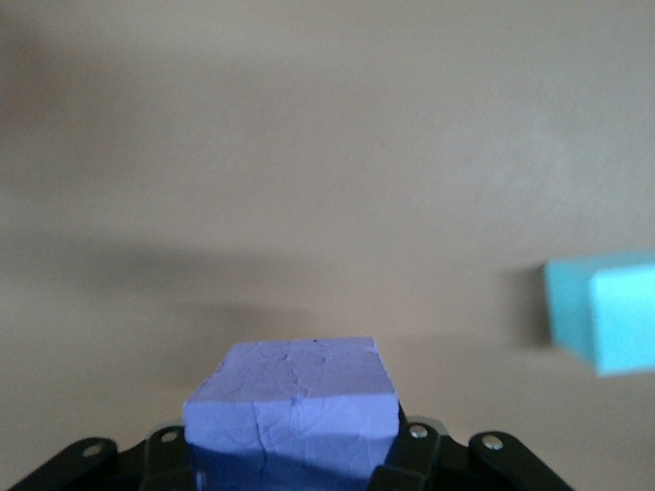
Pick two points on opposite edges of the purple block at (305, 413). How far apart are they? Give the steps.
Actual size ≈ 6.2 cm
Edge pixels: (184, 415), (397, 413)
Size in pixels = √((397 - 184)² + (415 - 413)²) = 213 px
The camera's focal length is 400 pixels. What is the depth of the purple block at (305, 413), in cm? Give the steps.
Depth = focal length · actual size / size in pixels = 400 · 6.2 / 213 = 11.6 cm
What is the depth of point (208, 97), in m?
0.291
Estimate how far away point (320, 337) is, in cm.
29.7
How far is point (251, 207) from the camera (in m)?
0.294
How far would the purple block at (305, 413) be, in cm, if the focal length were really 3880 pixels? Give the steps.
Depth = focal length · actual size / size in pixels = 3880 · 6.2 / 213 = 112.9 cm
